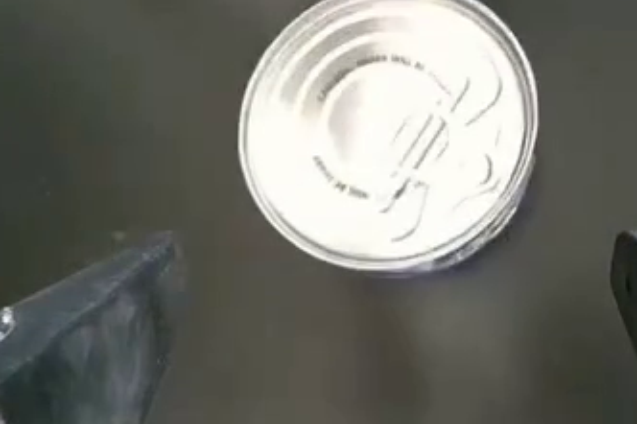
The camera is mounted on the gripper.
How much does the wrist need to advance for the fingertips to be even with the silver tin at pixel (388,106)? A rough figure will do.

I'd say 9 centimeters.

